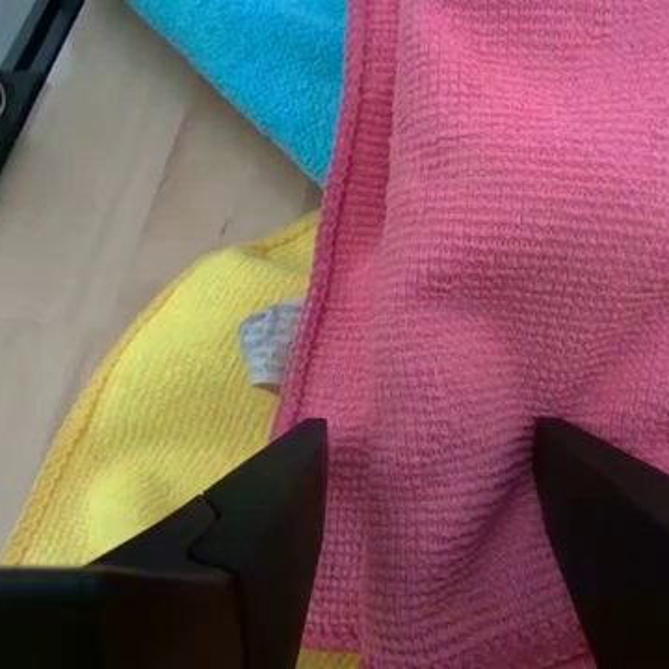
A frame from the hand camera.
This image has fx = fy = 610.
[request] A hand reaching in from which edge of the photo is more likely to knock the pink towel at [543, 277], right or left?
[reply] Right.
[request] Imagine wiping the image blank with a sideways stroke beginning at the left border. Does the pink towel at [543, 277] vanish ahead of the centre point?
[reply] No.
